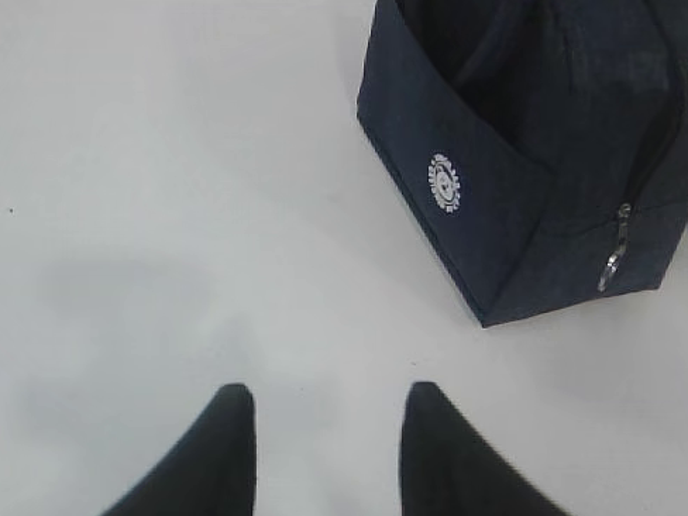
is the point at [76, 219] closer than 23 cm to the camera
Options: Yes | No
No
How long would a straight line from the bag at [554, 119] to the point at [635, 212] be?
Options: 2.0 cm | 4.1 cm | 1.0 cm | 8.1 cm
8.1 cm
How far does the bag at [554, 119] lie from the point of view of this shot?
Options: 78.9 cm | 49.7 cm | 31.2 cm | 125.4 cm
31.2 cm
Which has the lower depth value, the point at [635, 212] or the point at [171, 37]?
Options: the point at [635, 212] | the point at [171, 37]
the point at [635, 212]
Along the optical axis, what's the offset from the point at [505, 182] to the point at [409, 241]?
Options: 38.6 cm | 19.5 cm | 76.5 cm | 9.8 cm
9.8 cm
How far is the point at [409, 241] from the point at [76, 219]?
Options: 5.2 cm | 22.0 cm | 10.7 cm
22.0 cm
